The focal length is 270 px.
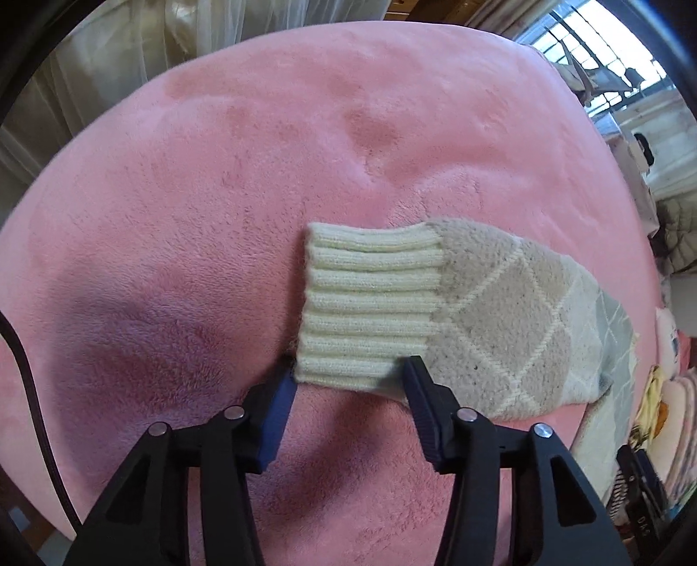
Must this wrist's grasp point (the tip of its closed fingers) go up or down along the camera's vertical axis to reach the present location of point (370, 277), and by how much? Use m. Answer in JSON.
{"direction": "up", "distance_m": 0.041}

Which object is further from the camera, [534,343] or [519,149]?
[519,149]

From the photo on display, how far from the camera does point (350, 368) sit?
0.321 ft

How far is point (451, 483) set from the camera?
0.110 meters

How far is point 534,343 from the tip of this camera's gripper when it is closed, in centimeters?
11.5

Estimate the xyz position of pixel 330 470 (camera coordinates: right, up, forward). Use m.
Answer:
(-0.007, -0.072, 0.092)

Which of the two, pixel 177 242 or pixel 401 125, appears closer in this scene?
pixel 177 242

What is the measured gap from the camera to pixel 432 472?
0.107m

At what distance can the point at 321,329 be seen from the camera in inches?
3.75

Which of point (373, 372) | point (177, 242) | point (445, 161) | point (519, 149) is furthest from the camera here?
point (519, 149)

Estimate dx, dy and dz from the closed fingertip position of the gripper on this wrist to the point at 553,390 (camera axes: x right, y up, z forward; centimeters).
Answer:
(14.2, -3.1, 0.4)

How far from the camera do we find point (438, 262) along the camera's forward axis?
10.8 centimetres

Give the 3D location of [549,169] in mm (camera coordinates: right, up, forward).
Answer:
(210, 131, 194)

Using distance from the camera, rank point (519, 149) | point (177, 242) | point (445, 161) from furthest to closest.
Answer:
point (519, 149) → point (445, 161) → point (177, 242)

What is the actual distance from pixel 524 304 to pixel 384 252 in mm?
96

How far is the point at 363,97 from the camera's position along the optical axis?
0.369 ft

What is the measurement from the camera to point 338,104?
4.20 inches

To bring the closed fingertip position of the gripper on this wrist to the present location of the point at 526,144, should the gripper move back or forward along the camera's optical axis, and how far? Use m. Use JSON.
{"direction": "forward", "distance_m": 0.048}

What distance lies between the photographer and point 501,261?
123mm

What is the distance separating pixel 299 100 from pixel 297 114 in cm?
1.0

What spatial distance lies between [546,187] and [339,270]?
22.4 centimetres

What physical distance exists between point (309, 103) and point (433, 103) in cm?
8.5

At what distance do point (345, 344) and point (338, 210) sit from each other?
0.051m

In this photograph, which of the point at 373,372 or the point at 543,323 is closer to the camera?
the point at 373,372

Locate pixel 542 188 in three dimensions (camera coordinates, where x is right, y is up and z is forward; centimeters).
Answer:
(17.4, 9.5, 17.7)

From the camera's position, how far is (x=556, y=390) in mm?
136

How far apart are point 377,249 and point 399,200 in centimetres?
3.1
